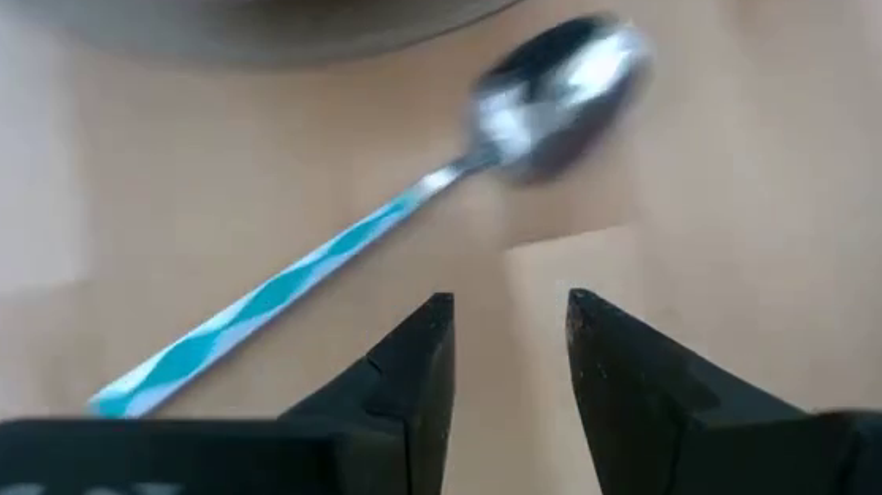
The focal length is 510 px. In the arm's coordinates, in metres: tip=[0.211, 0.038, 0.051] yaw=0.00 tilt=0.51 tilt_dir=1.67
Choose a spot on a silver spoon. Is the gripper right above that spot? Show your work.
Silver spoon: at (558, 79)
Where the gripper would land: (496, 316)
Offset right in the picture ≈ 0.020 m
Offset up in the picture ≈ 0.074 m
Picture right, in the arm's axes = (cos(yaw), sin(yaw)) = (cos(0.00), sin(0.00)) = (1.000, 0.000)
Picture up, in the arm's axes = (-sin(yaw), cos(yaw)) = (0.000, 1.000)
Move = offset right × picture right + offset up × picture up = 0.020 × (1.000, 0.000) + 0.074 × (0.000, 1.000) = (0.020, 0.074) m
New position = tip + move = (0.211, 0.038) + (0.020, 0.074) = (0.231, 0.112) m
Length of the move = √(0.020² + 0.074²) = 0.077 m
Lined up (within 0.02 m)? 0.077 ≥ 0.02, so no
